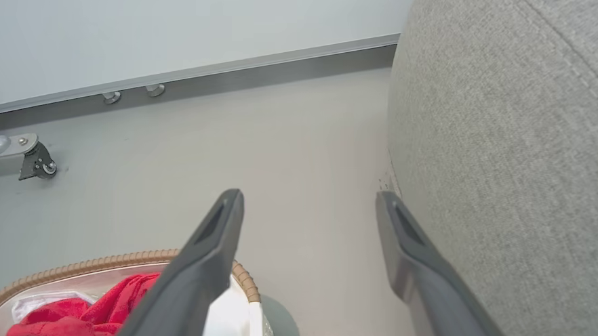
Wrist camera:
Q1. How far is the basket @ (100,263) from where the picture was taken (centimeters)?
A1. 31.0

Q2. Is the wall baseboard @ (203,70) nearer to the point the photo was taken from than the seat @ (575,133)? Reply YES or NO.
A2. NO.

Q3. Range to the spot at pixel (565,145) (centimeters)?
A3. 12.5

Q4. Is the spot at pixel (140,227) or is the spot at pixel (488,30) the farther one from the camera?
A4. spot at pixel (140,227)

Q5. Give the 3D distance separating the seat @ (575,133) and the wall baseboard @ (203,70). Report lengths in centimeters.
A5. 58.4

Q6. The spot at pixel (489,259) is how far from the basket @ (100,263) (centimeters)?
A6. 32.2

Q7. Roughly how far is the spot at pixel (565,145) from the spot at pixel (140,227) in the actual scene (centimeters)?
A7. 53.2

